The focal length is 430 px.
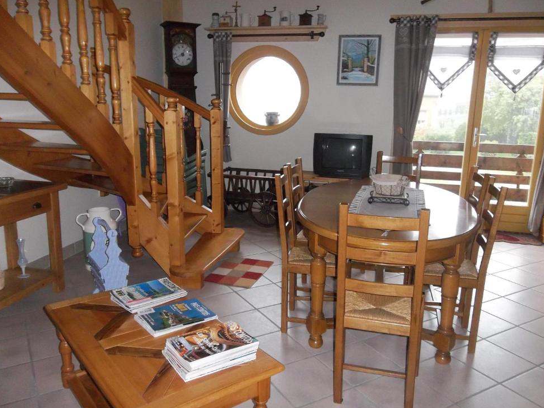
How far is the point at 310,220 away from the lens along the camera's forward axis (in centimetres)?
219

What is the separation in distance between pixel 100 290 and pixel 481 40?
4343mm

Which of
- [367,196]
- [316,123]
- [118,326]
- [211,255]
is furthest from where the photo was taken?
[316,123]

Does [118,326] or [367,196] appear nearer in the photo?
[118,326]

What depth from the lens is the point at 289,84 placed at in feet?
18.6

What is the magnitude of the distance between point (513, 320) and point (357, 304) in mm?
1379

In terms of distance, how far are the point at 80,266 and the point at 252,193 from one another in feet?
6.10

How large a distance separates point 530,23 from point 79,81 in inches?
169

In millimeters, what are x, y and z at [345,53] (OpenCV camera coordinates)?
(812, -1651, 4765)

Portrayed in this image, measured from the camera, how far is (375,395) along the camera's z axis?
2.00m

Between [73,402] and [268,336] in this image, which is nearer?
[73,402]

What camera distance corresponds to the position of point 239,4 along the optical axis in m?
4.99

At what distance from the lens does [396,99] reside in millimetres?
4636

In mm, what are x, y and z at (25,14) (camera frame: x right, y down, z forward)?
(-1167, -898, 2073)

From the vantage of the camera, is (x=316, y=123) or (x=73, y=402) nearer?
(x=73, y=402)

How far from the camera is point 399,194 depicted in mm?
2612

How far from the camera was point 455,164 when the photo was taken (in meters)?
4.80

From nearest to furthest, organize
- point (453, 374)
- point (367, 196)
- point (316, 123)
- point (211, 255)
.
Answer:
point (453, 374), point (367, 196), point (211, 255), point (316, 123)

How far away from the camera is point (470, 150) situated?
4707mm

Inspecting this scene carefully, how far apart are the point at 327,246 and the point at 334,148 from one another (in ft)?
8.44

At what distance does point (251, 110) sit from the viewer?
5710 millimetres

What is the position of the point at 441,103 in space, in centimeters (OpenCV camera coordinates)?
(185, -110, 472)

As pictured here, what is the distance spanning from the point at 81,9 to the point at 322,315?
2.08 metres
